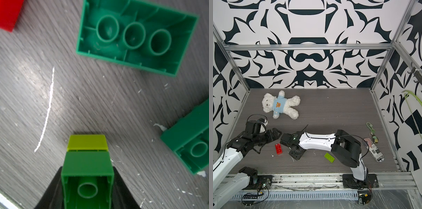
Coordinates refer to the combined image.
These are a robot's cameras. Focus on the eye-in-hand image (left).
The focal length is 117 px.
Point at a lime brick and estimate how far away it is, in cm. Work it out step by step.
Position in the image: (87, 143)
Edges: (68, 143), (106, 142)
Apparent span = √((106 − 68)² + (143 − 142)²) = 38 px
Physical span ≈ 3.1 cm
Depth = focal length × physical span ÷ apparent span = 117 × 3.1 ÷ 38 = 9.5 cm
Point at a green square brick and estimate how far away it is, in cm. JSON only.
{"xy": [88, 173], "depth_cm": 7.2}
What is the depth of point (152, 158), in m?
0.119
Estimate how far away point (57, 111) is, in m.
0.104
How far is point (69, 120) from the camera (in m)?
0.106
